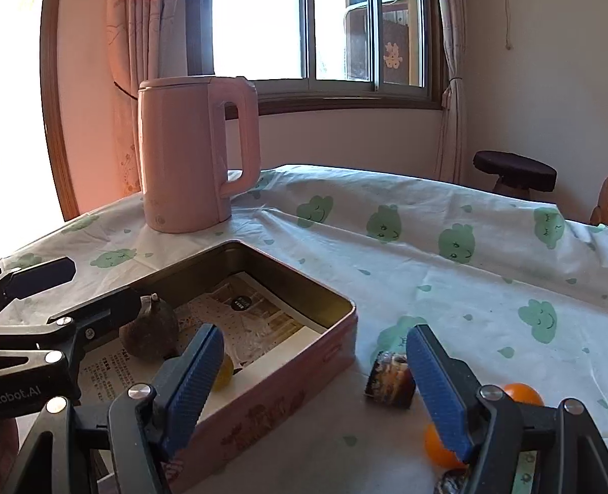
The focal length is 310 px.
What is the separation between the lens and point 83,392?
17.2 centimetres

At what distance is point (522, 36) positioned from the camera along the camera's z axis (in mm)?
1460

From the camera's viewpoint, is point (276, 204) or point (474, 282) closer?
point (474, 282)

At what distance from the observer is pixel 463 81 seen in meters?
1.876

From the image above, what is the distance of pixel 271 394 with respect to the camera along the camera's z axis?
152mm

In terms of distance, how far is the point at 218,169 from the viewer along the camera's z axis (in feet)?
1.339

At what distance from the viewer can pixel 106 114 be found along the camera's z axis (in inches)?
31.87

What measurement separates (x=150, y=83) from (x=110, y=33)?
68.6 cm

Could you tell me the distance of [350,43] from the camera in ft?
4.797

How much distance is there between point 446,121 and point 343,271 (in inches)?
84.78

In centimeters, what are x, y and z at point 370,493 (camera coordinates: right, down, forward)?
(3.4, 13.0, 12.4)

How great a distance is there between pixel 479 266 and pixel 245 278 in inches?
9.91

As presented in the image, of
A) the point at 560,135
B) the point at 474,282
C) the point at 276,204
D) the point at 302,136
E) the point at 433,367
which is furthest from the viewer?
the point at 560,135

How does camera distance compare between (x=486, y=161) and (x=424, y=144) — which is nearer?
(x=486, y=161)

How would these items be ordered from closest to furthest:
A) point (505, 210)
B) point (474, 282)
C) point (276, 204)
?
point (474, 282) < point (505, 210) < point (276, 204)

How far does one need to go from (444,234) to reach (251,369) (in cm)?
25.6

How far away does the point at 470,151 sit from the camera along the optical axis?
2.152 metres

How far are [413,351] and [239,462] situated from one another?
0.396ft

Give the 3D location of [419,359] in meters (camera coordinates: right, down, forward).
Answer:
(0.041, 0.040, 0.101)

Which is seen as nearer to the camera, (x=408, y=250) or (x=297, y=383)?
(x=297, y=383)

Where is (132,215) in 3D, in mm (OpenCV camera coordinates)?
(-274, -50, 444)

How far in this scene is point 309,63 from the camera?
1299mm

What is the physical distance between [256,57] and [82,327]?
4.532 ft
